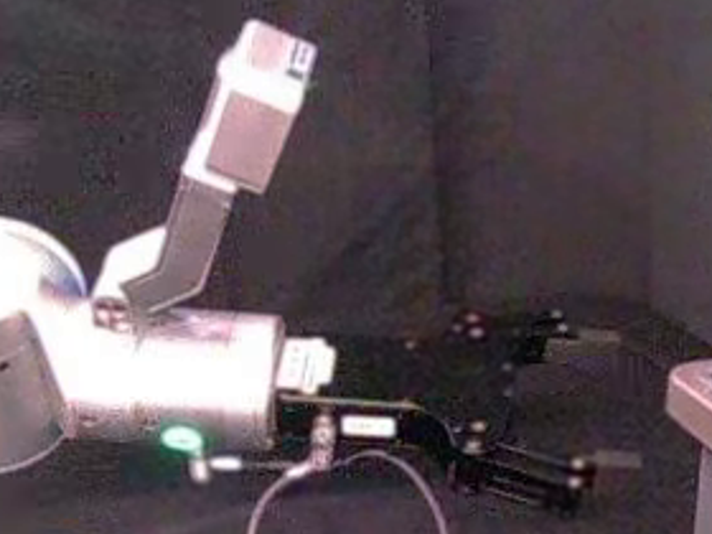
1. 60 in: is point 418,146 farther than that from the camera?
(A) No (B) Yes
(A) No
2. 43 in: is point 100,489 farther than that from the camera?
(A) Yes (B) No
(B) No
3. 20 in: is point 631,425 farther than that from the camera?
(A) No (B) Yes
(B) Yes
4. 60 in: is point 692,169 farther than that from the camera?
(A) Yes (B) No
(B) No
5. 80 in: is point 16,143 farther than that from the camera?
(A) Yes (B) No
(B) No
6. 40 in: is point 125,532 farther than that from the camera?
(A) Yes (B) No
(B) No
